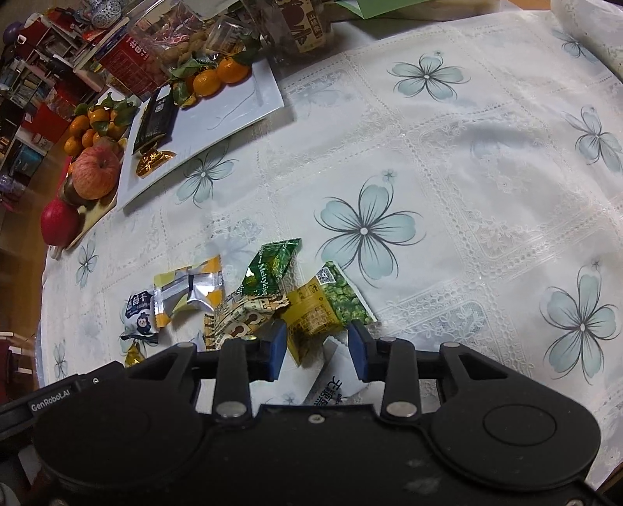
From this vantage point, how far off is the spot at pixel (490,179)? In camera coordinates, the spot at pixel (490,179) has a depth of 19.0 cm.
Find the distance between the spot at pixel (375,213) and the camera. Looking through the camera, the spot at pixel (375,213) is about 21.3 cm away.
what is distance of the spot at pixel (275,278) to the camera The depth of the spot at pixel (275,278) is 19.4 cm.
What's the depth of the spot at pixel (264,165) in this frame? Looking through the camera, the spot at pixel (264,165) is about 26.2 cm away.
Could you estimate how far the spot at pixel (452,325) is from the camera? The camera sees the spot at pixel (452,325) at a depth of 17.2 cm.
From the camera's point of view, is the spot at pixel (367,200) more than 10 cm away? Yep
Let me know the depth of the spot at pixel (259,125). The depth of the spot at pixel (259,125) is 28.4 cm.
